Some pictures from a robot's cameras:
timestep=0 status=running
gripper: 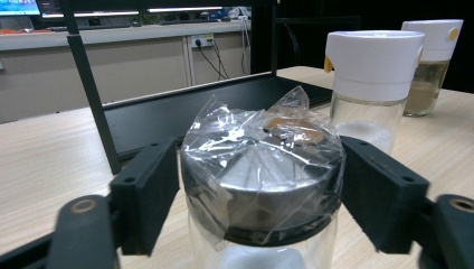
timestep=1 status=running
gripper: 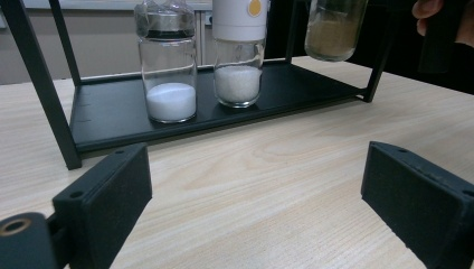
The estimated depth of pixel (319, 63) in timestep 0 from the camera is 142cm.
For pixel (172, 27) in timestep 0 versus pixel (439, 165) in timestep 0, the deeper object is pixel (172, 27) in timestep 0.
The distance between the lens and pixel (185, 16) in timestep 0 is 206cm.
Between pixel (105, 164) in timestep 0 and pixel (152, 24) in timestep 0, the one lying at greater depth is pixel (152, 24) in timestep 0.
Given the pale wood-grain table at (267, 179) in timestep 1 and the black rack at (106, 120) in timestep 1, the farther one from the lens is the black rack.
